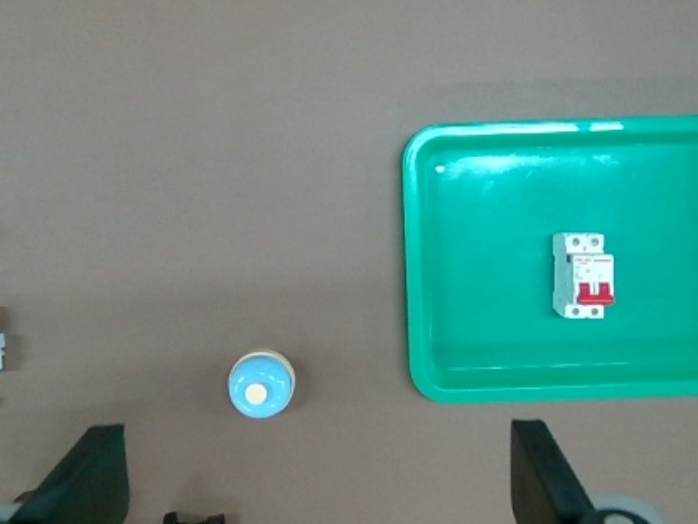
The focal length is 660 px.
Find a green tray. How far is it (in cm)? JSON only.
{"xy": [666, 186], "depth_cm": 63.9}
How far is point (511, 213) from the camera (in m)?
0.642
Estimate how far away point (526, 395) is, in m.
0.615
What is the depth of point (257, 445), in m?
0.647
